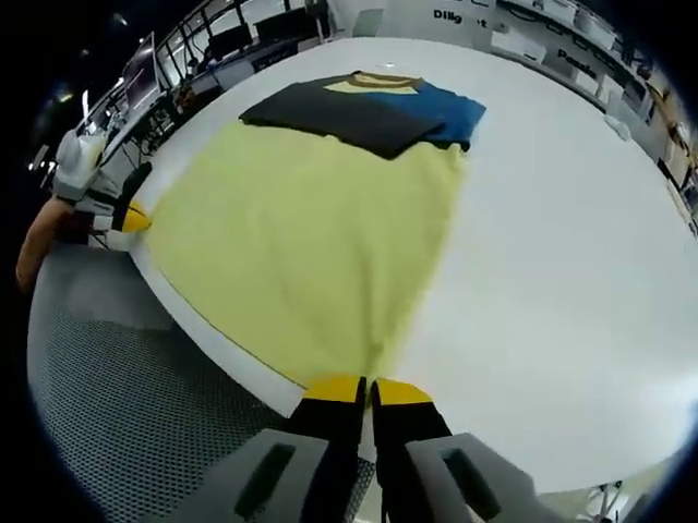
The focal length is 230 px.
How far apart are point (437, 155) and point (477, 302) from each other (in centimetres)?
14.0

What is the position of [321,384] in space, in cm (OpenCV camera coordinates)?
(-1.9, 5.3, 9.9)

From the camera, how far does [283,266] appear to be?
15.7 centimetres

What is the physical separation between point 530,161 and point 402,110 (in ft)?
0.532

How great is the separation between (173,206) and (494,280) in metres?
0.351

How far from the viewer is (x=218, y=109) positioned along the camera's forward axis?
0.359 m

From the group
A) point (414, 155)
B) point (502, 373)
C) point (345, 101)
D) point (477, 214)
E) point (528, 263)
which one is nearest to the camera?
point (502, 373)

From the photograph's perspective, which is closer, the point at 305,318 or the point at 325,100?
the point at 305,318

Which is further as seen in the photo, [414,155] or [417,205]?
[414,155]

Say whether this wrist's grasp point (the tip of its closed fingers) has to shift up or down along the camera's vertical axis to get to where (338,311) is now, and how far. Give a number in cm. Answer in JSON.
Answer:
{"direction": "up", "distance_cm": 3.2}

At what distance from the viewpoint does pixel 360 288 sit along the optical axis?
143 millimetres

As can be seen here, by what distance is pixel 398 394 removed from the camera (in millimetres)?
90

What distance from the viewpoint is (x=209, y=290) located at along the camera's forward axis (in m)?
0.157

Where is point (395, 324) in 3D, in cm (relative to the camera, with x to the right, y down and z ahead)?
(2.0, 3.0, 13.2)

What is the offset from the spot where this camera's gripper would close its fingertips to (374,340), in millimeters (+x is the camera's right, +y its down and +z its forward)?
(-4, -16, 2)

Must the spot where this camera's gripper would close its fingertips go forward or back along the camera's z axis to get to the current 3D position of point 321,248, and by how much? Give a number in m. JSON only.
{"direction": "forward", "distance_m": 0.031}

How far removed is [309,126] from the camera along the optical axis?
22.8 centimetres

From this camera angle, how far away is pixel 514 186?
0.169 metres

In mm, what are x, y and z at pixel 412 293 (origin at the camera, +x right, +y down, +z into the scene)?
(31, 13, 139)

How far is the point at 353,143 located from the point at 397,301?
0.538 feet

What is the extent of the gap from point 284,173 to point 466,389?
0.230 meters

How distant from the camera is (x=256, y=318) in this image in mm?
143

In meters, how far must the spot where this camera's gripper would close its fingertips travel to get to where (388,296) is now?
0.043

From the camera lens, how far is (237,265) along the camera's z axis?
0.162m

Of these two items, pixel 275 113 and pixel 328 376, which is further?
pixel 275 113

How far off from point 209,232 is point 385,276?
0.168 meters

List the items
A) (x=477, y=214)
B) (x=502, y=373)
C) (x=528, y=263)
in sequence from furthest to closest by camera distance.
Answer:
(x=477, y=214), (x=528, y=263), (x=502, y=373)
